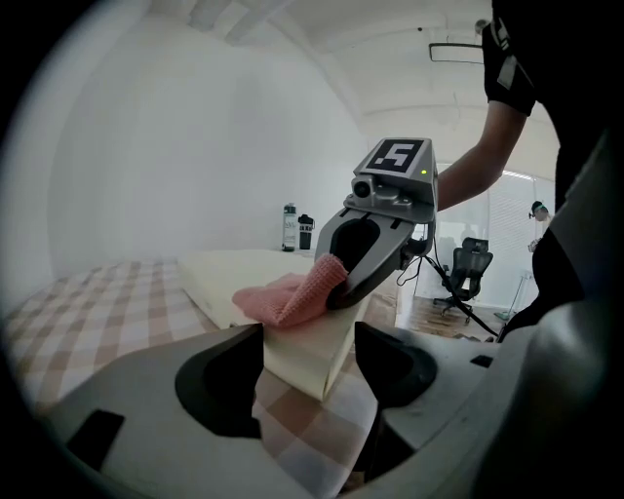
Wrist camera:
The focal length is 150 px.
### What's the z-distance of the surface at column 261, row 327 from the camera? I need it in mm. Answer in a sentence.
Looking through the camera, the surface at column 261, row 327 is about 95mm away.

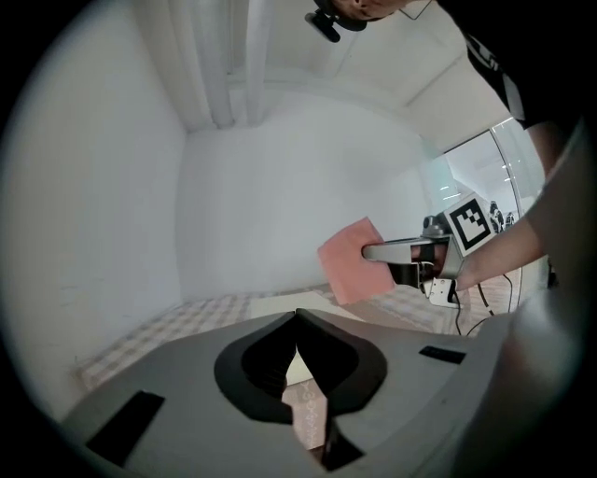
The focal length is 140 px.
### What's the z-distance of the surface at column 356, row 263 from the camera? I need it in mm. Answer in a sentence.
Looking through the camera, the surface at column 356, row 263 is about 227mm away.

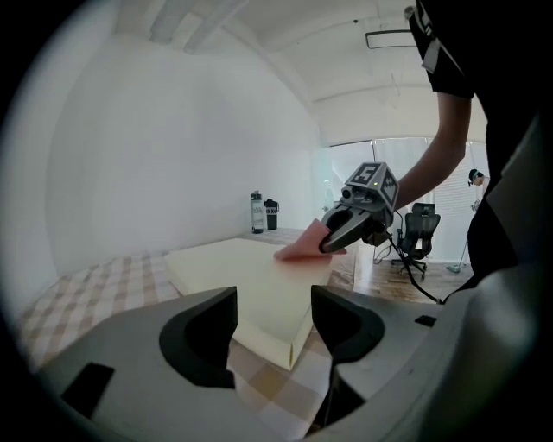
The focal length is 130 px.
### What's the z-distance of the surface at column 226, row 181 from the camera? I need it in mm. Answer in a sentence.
Looking through the camera, the surface at column 226, row 181 is about 703mm away.

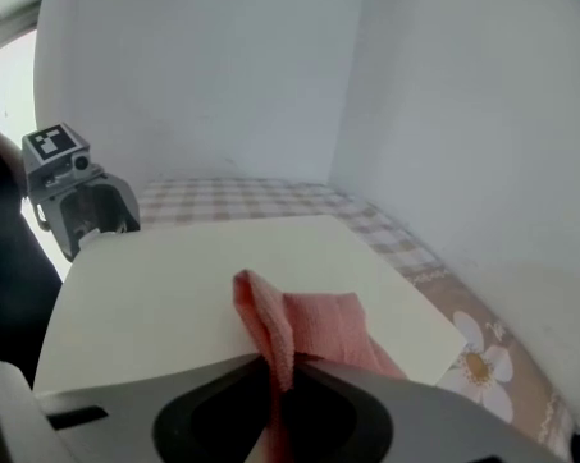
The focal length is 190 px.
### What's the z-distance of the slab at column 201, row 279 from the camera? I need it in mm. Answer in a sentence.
Looking through the camera, the slab at column 201, row 279 is about 145mm away.

